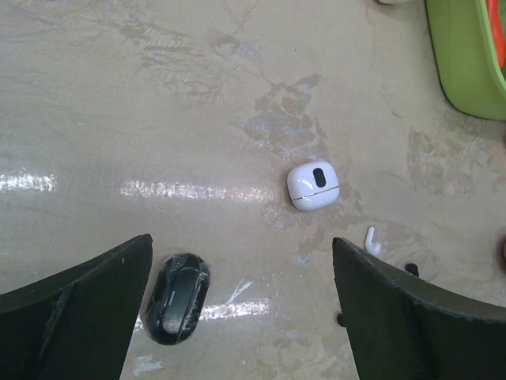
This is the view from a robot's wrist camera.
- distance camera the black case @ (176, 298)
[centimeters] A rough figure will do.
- 22 cm
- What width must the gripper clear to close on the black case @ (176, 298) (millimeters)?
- 38 mm
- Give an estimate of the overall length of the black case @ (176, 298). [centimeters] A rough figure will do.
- 7 cm
